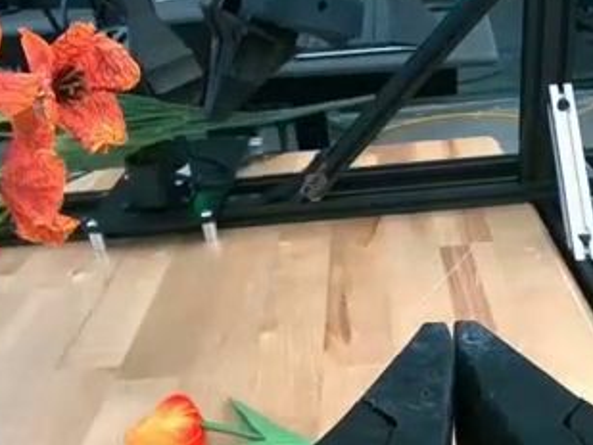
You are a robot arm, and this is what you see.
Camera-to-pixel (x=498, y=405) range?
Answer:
2.8 inches.
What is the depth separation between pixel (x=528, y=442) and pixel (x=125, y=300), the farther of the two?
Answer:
18.0 inches.
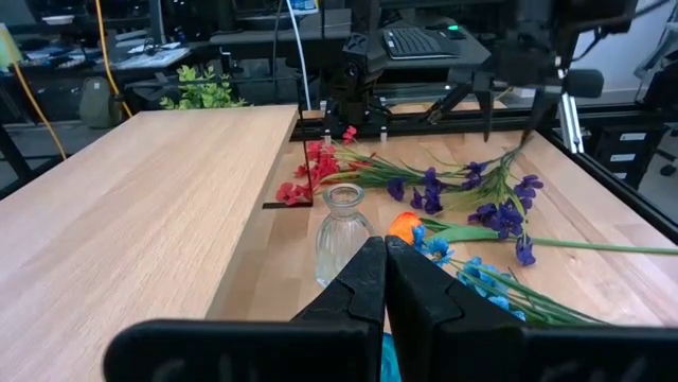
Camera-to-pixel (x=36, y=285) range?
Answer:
7.1 inches.
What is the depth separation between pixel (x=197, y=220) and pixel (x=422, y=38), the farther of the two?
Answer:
32.1 inches.
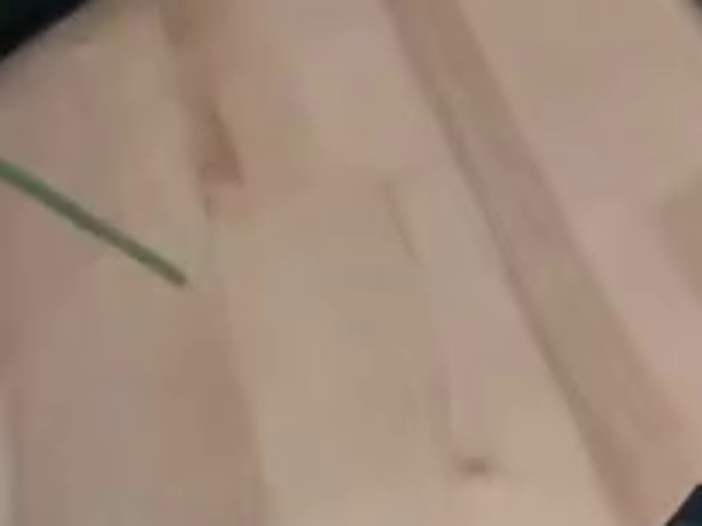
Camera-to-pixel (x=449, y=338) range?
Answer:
13.5 inches.
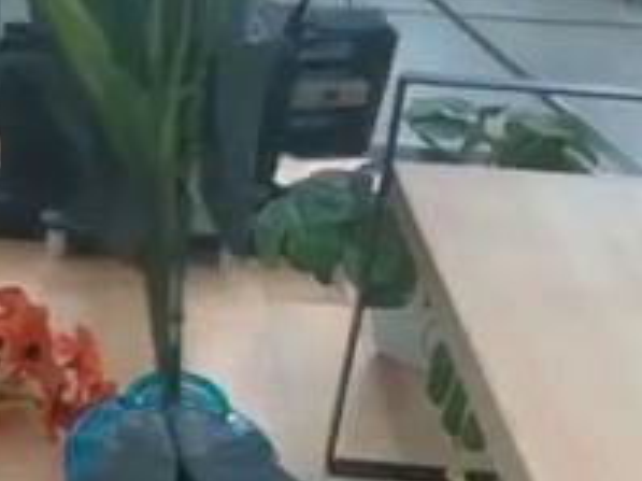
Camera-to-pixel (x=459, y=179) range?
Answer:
16.0 inches.
